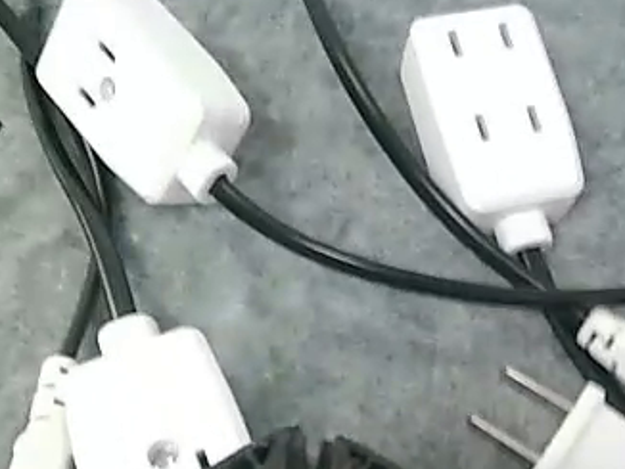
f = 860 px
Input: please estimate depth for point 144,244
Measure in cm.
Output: Approximately 19.4 centimeters.
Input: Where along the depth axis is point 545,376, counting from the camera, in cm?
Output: 17.3 centimeters, roughly.
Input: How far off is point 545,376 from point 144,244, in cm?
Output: It comes to 9.1 centimeters.
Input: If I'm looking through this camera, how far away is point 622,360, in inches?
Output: Point 622,360 sits about 6.5 inches away.
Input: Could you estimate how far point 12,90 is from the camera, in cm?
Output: I'd estimate 22.4 centimeters.
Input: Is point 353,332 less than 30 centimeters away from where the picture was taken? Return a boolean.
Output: true
